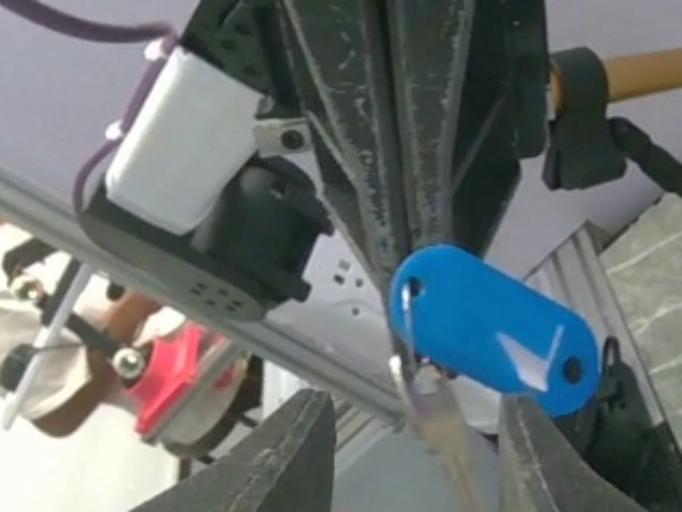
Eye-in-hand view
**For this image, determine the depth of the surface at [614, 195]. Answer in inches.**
36.6

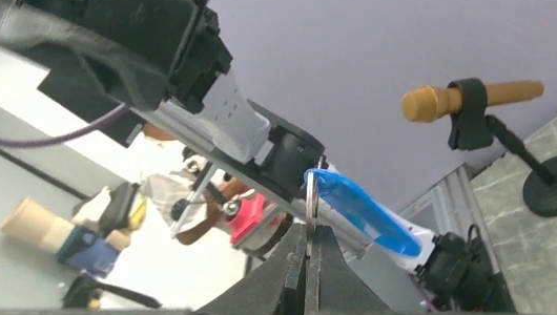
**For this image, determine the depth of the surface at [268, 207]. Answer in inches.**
63.5

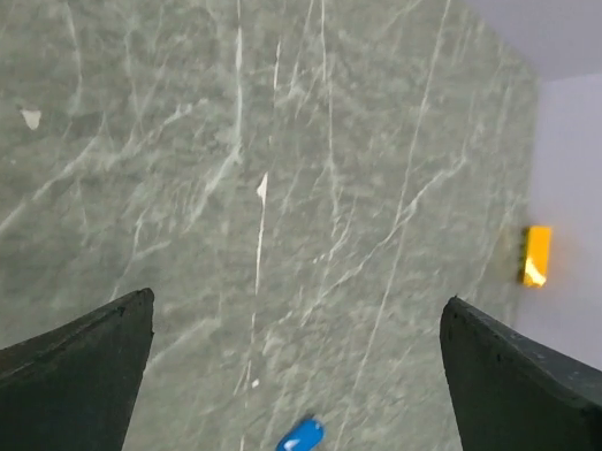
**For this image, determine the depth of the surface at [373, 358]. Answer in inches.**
21.1

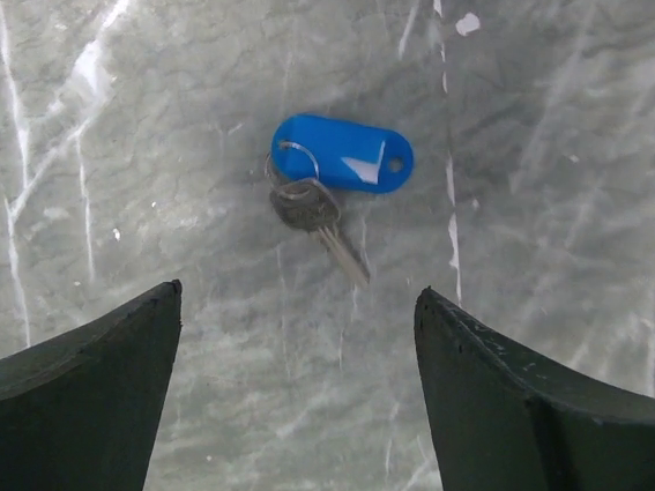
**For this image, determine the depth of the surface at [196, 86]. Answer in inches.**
6.4

